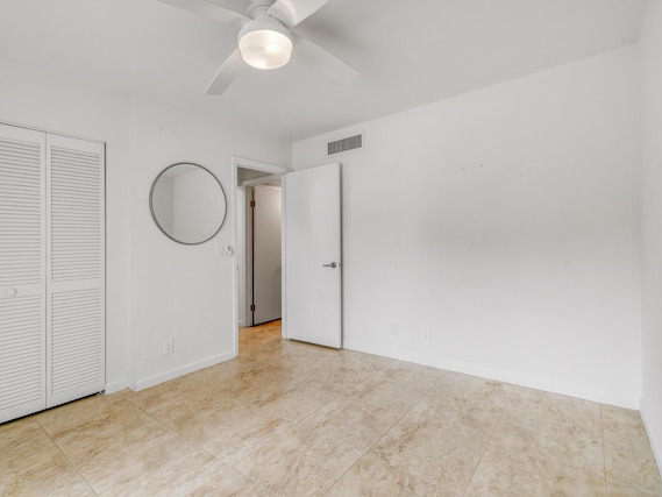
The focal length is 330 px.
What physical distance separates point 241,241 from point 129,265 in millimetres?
2005

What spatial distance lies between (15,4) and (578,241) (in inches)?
143

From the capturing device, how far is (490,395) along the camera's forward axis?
98.5 inches

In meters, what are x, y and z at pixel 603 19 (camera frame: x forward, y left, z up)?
(1.94, -1.53, 1.29)

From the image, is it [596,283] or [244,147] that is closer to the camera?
[596,283]

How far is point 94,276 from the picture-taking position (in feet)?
8.11

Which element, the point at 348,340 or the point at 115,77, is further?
the point at 348,340

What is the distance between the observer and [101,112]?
249 centimetres

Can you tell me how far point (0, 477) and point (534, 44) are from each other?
3862mm

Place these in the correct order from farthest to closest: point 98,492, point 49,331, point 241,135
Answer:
1. point 241,135
2. point 49,331
3. point 98,492

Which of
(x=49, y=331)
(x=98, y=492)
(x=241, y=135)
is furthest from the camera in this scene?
(x=241, y=135)

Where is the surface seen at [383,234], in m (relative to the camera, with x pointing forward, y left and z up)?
(3.30, -0.51, 0.14)

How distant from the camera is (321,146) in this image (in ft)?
12.3

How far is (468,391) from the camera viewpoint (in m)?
2.56

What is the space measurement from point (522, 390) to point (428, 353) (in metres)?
0.76

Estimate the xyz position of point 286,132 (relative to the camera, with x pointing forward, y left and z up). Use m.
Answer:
(3.60, 0.49, 1.27)

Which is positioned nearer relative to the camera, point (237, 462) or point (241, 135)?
point (237, 462)

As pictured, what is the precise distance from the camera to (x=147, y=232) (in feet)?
8.74

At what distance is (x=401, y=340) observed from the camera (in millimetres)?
3220

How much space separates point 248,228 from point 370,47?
3.07m

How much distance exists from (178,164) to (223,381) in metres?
1.91

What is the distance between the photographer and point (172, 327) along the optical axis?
2824 millimetres

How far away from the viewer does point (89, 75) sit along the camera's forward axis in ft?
7.49
